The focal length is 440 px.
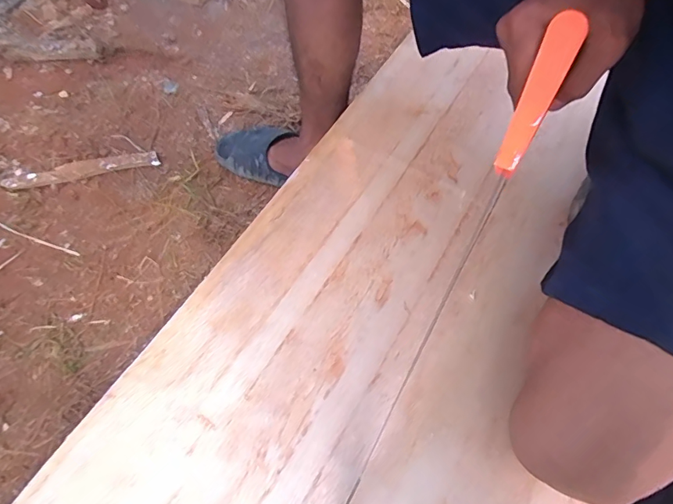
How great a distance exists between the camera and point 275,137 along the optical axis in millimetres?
815

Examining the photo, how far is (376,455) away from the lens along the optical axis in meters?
0.403

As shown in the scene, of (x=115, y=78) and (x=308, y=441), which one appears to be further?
(x=115, y=78)

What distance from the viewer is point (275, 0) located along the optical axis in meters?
1.193

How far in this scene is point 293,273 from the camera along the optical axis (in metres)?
0.505

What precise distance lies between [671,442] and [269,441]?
307 mm

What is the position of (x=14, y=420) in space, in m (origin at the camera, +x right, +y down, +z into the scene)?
(-0.426, 0.223, 0.583)

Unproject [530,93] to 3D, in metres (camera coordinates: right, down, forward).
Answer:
(0.124, -0.102, 0.284)

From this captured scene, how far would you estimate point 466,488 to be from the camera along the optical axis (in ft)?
1.290

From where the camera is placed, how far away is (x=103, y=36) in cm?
106.7

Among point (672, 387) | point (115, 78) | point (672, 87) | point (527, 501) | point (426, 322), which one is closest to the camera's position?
point (672, 387)

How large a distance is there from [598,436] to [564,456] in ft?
0.095

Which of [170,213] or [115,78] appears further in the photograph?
[115,78]

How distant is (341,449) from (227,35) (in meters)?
1.048

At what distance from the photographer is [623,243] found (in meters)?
0.332

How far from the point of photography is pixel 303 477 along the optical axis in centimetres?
38.9

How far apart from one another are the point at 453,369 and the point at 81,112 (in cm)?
88.8

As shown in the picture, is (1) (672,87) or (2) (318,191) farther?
(2) (318,191)

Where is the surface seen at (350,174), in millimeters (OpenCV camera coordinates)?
(18, -104, 594)

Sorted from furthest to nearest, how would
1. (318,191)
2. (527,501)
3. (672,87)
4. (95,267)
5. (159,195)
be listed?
(159,195), (95,267), (318,191), (527,501), (672,87)

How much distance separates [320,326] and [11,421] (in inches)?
17.75

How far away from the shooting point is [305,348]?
1.495 ft

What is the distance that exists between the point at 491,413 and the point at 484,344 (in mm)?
71
